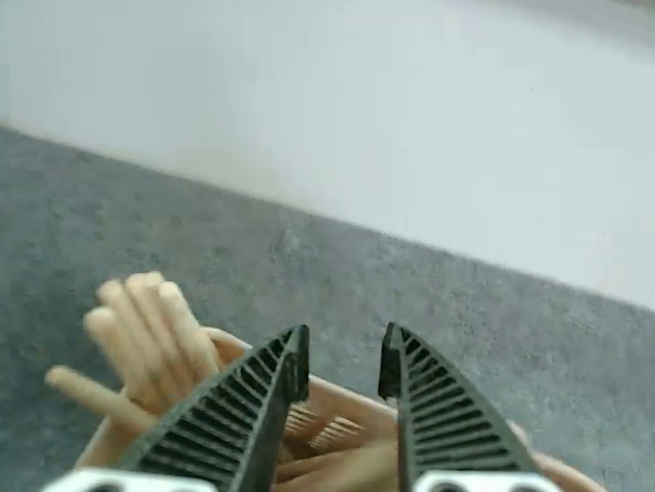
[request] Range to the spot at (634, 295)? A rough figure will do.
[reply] ~429 mm
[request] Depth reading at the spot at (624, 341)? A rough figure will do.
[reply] ~401 mm
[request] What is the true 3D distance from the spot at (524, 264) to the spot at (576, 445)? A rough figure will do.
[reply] ~160 mm
